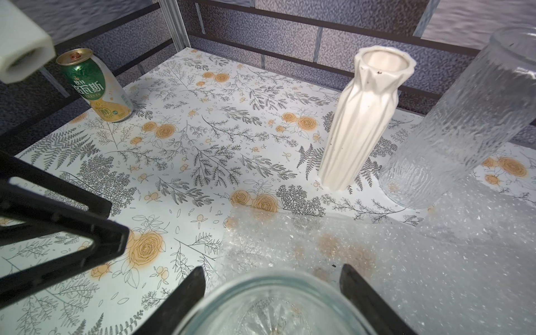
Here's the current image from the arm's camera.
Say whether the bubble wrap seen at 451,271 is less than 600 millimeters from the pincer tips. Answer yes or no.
yes

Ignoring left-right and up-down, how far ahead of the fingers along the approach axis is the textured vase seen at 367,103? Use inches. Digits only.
5.3

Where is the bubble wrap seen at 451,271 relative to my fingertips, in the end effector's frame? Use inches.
right 9.0 / down 5.0 / forward 3.8

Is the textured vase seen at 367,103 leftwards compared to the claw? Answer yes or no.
no

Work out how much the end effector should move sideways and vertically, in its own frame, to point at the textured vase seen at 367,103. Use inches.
right 3.8 / up 2.3

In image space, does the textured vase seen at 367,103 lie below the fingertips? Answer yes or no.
no

